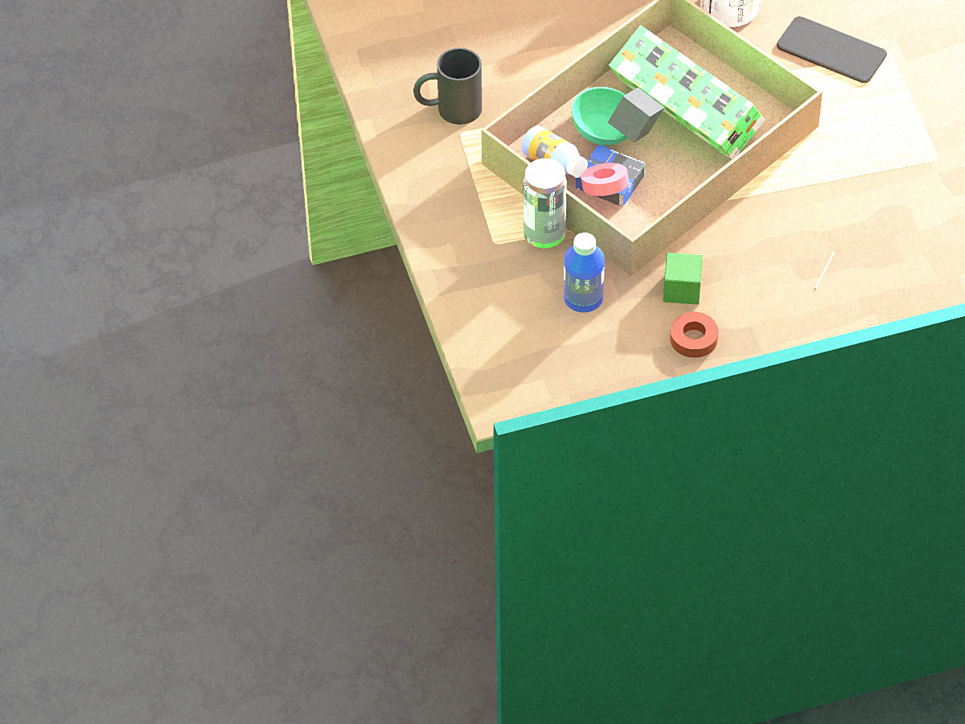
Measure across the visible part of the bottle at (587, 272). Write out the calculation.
Physical size ~ 5.5 cm
Edge pixels: (564, 272), (603, 272)
Apparent size = 603 - 564 = 39 px
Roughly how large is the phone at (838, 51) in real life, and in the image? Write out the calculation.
Physical size ~ 15.4 cm
Edge pixels: (785, 30), (878, 68)
Apparent size = sqrt((878 - 785)**2 + (68 - 30)**2) = 100 px
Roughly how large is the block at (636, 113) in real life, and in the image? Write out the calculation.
Physical size ~ 6.5 cm
Edge pixels: (622, 132), (649, 96)
Apparent size = sqrt((649 - 622)**2 + (132 - 96)**2) = 45 px
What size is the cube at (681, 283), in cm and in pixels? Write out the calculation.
Physical size ~ 6.8 cm
Edge pixels: (680, 302), (684, 254)
Apparent size = sqrt((684 - 680)**2 + (302 - 254)**2) = 48 px
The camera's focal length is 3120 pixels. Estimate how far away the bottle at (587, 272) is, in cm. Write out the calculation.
Depth = focal length * physical size / apparent size = 3120 * 5.5 / 39 = 440.0 cm
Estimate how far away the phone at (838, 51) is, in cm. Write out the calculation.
Depth = focal length * physical size / apparent size = 3120 * 15.4 / 100 = 480.5 cm
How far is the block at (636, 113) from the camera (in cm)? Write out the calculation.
Depth = focal length * physical size / apparent size = 3120 * 6.5 / 45 = 450.7 cm
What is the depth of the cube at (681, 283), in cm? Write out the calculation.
Depth = focal length * physical size / apparent size = 3120 * 6.8 / 48 = 442.0 cm
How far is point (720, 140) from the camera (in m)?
4.474
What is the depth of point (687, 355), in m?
4.317
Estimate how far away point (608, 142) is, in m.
4.503
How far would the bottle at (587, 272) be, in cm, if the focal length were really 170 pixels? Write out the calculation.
Depth = focal length * physical size / apparent size = 170 * 5.5 / 39 = 24.0 cm
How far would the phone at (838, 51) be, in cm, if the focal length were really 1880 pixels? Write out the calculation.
Depth = focal length * physical size / apparent size = 1880 * 15.4 / 100 = 289.5 cm
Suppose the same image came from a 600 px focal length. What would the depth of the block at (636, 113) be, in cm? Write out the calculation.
Depth = focal length * physical size / apparent size = 600 * 6.5 / 45 = 86.7 cm
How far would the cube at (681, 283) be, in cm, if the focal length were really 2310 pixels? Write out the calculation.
Depth = focal length * physical size / apparent size = 2310 * 6.8 / 48 = 327.2 cm
